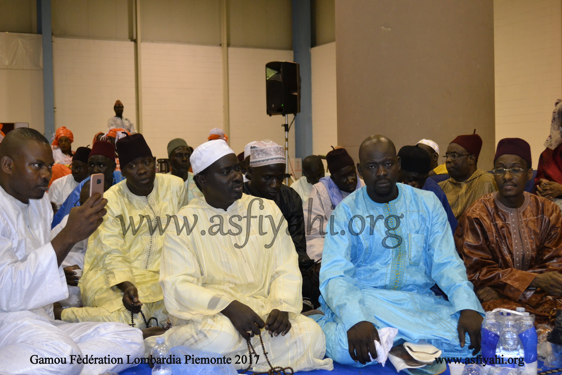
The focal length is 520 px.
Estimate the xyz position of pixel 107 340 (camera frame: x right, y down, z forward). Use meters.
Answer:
(-0.85, 0.75, 2.54)

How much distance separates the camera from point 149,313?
135 inches

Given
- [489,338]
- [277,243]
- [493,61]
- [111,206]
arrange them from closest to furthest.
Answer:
[489,338] → [277,243] → [111,206] → [493,61]

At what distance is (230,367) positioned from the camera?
2.47m

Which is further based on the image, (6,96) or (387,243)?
(6,96)

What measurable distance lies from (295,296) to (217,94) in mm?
11311

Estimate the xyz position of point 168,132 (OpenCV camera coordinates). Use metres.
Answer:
(-2.84, -1.38, 13.12)

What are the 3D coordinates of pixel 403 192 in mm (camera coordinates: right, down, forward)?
(726, 31, 3094)

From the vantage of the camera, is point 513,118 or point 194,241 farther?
point 513,118

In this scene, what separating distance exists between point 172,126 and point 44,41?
3.46 metres

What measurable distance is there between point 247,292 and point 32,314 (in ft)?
3.54

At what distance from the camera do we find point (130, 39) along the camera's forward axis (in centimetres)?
1273

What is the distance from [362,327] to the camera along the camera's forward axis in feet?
8.48

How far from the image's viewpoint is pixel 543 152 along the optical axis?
14.6 ft

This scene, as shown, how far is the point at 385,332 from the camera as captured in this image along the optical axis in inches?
104

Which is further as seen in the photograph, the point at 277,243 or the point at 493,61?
the point at 493,61

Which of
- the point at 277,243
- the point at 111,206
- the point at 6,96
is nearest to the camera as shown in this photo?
the point at 277,243

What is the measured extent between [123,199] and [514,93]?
7.82 metres

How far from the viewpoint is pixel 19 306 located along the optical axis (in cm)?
236

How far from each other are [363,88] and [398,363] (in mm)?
3420

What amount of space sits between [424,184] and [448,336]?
5.47 ft

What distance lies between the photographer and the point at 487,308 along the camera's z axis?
303 cm

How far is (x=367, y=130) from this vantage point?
5.41 meters
